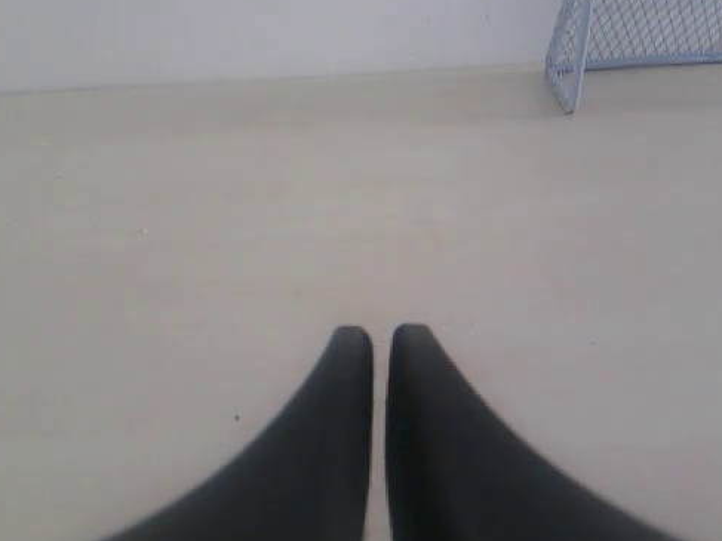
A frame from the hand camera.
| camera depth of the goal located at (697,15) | 63 cm. |
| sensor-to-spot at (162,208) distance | 52 cm. |
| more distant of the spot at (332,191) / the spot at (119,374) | The spot at (332,191). |
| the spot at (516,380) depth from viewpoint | 37 cm. |
